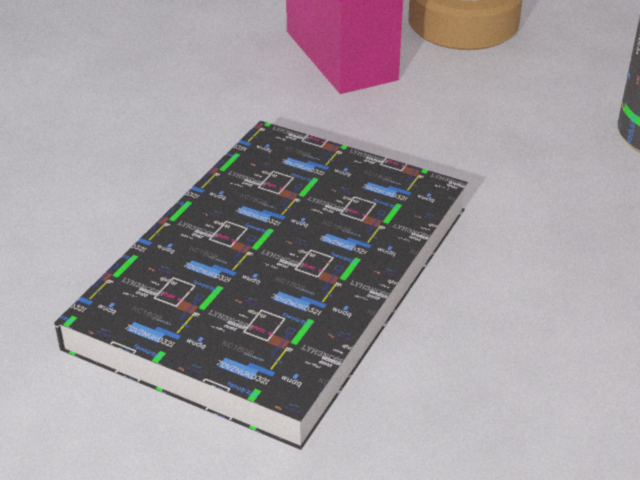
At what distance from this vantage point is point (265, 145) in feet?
2.350

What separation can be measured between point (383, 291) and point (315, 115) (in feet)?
0.710

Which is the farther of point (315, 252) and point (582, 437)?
point (315, 252)

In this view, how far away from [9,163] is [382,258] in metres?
0.276

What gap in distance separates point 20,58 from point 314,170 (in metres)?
0.290

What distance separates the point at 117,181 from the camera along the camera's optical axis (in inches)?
28.48

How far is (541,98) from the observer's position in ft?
2.633

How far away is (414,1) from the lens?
2.813 ft

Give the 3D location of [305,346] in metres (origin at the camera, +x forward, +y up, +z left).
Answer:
(0.574, -0.056, 0.008)

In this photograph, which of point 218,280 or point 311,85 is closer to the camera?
point 218,280

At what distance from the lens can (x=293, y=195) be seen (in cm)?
67.5

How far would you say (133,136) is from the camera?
764 millimetres

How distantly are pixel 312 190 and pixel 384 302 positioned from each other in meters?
0.105

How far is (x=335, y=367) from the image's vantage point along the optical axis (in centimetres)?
56.3

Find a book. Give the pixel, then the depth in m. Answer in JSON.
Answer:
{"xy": [267, 280], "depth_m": 0.614}

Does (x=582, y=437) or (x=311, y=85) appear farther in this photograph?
(x=311, y=85)

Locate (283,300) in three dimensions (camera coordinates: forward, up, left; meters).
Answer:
(0.602, -0.033, 0.020)

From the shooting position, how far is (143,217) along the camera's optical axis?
2.277ft
